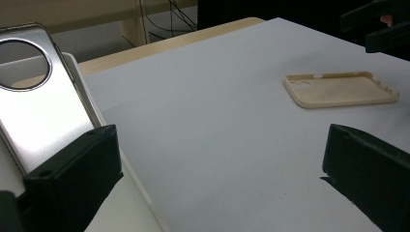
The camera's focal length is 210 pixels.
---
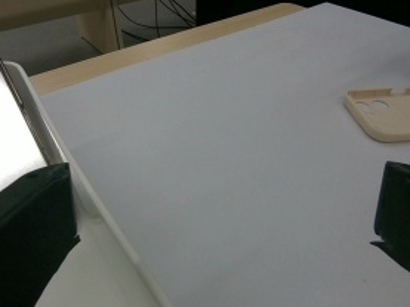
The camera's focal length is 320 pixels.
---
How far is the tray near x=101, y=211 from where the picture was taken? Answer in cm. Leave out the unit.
13.3

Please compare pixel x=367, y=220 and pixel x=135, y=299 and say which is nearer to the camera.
pixel x=135, y=299

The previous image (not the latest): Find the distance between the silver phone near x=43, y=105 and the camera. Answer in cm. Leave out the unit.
22.3

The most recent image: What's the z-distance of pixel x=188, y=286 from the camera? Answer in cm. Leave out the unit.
20.5

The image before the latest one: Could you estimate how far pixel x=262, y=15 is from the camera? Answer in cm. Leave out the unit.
128.9

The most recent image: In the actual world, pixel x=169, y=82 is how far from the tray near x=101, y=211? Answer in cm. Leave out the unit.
28.8

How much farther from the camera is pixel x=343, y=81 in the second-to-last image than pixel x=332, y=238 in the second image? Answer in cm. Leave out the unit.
13.9

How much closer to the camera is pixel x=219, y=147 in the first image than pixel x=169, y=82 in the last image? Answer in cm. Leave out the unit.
13.4

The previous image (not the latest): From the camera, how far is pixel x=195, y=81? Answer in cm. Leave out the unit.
37.0

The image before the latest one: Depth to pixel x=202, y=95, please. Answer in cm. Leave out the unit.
34.2

